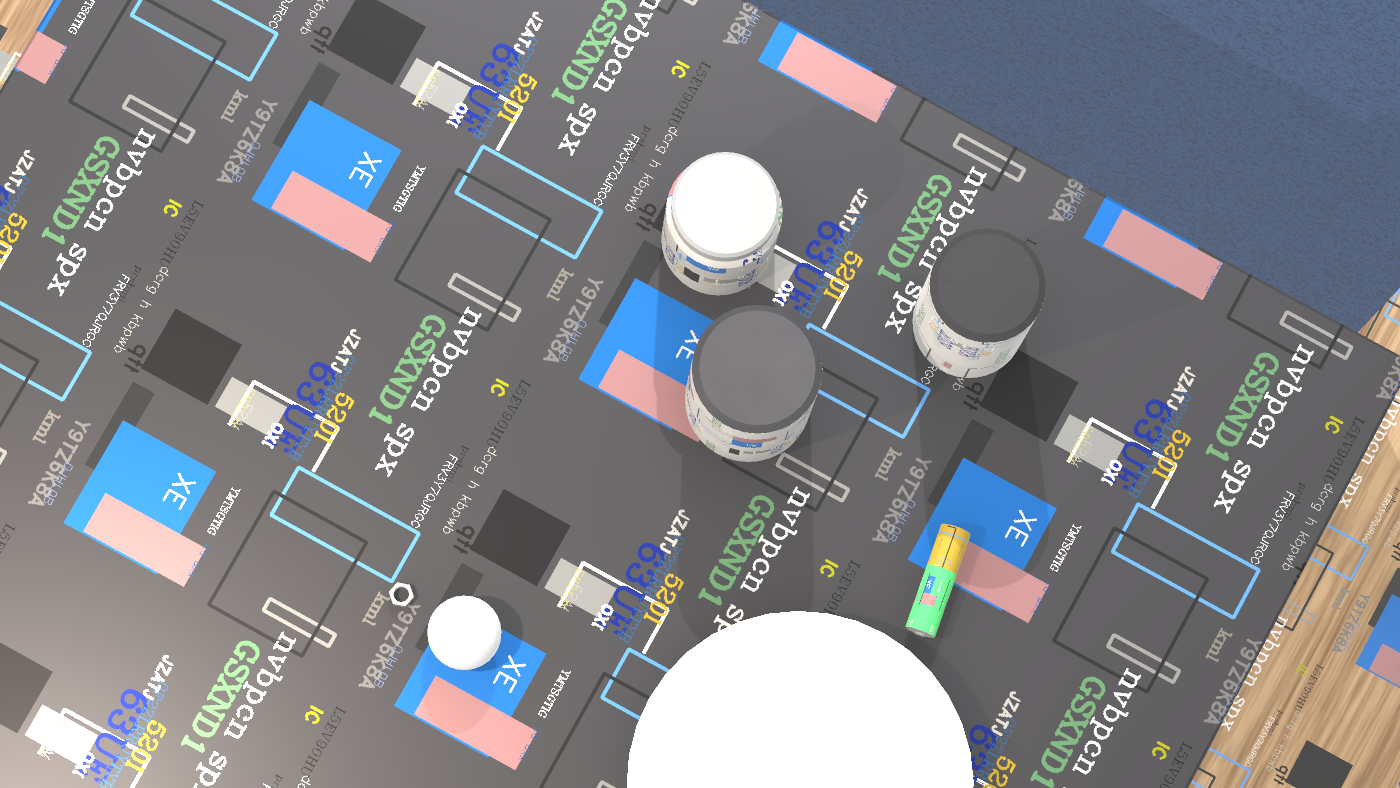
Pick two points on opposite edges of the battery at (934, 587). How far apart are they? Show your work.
True span ~ 6.7 cm
Opposite edges: (919, 634), (956, 526)
Span in pixels = sqrt((956 - 919)**2 + (634 - 526)**2) = 114 px
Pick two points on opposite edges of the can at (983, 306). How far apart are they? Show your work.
True span ~ 6.4 cm
Opposite edges: (927, 278), (1029, 329)
Span in pixels = sqrt((1029 - 927)**2 + (329 - 278)**2) = 114 px
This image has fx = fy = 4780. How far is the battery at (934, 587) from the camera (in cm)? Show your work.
Distance = focal length * true span / span in pixels = 4780 * 6.7 / 114 = 280.9 cm
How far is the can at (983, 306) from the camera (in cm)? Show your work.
Distance = focal length * true span / span in pixels = 4780 * 6.4 / 114 = 268.4 cm
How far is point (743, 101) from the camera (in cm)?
284.4
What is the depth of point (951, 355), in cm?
276.5
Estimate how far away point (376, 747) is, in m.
2.768
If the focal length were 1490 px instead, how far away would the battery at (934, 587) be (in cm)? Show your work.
Distance = focal length * true span / span in pixels = 1490 * 6.7 / 114 = 87.6 cm
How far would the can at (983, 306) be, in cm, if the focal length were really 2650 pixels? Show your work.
Distance = focal length * true span / span in pixels = 2650 * 6.4 / 114 = 148.8 cm
